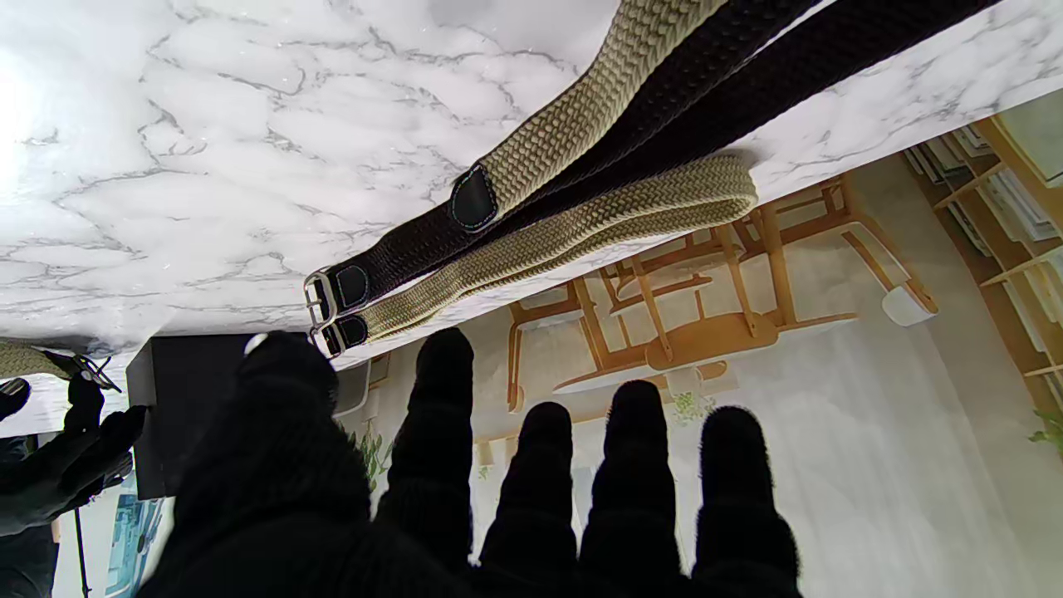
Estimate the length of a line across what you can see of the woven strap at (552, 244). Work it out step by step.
True span ≈ 36.4 cm
Edge pixels: (369, 306), (751, 178)
Apparent span = √((751 - 369)² + (306 - 178)²) = 403 px
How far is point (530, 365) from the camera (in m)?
0.77
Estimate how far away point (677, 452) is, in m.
0.64
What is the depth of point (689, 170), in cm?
30.2
